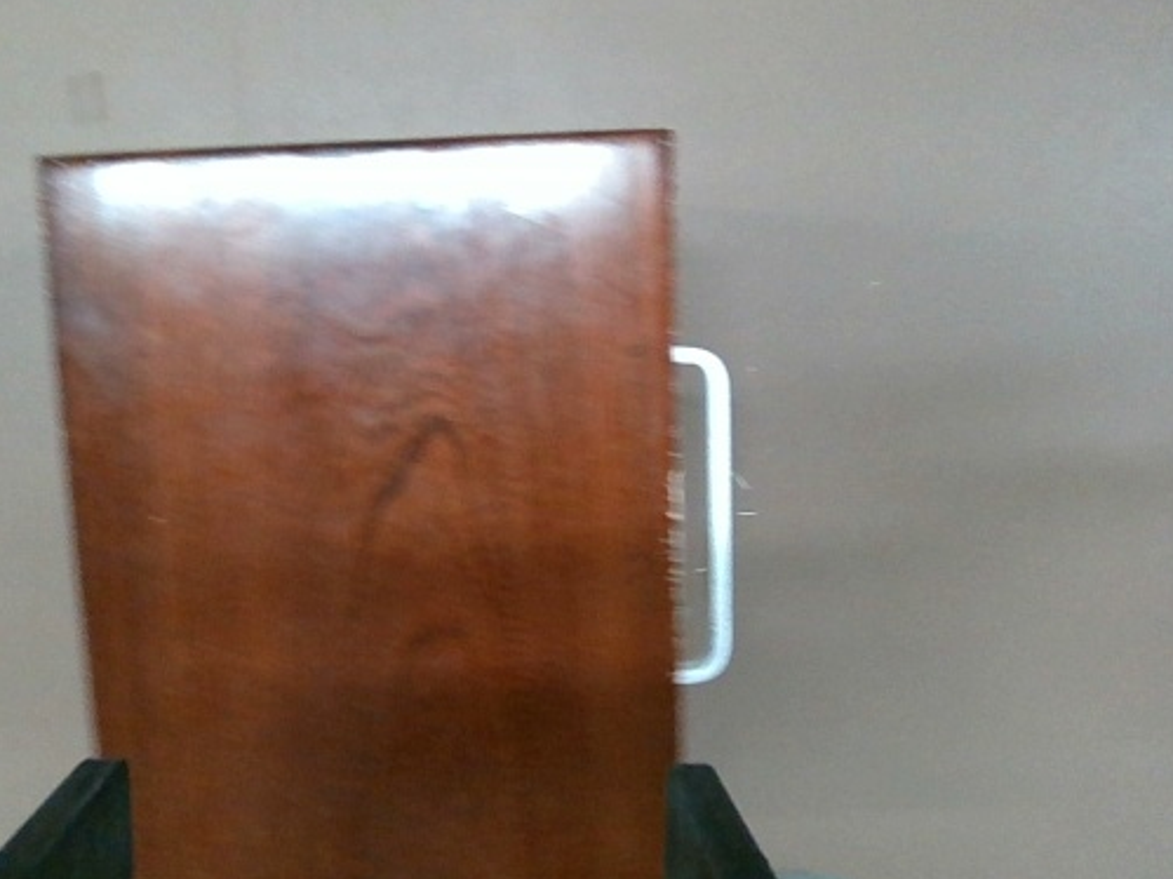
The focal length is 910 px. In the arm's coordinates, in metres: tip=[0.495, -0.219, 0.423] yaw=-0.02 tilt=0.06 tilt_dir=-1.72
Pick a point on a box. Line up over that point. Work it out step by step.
Box: pixel (367, 525)
Where the gripper would land: (436, 509)
Offset right in the image ≈ -0.029 m
Offset up in the image ≈ -0.006 m
Image right, in the arm's axes = (cos(yaw), sin(yaw)) = (cos(-0.02), sin(-0.02)) = (1.000, -0.020)
Image up, in the arm's axes = (-sin(yaw), cos(yaw)) = (0.020, 1.000)
Move = offset right · image right + offset up · image up = -0.029 · (1.000, -0.020) + (-0.006) · (0.020, 1.000) = (-0.029, -0.005) m
New position = tip + move = (0.495, -0.219) + (-0.029, -0.005) = (0.466, -0.224) m
Length of the move = √((-0.029)² + (-0.005)²) = 0.029 m
Already lined up (within 0.02 m)? 0.029 ≥ 0.02, so no
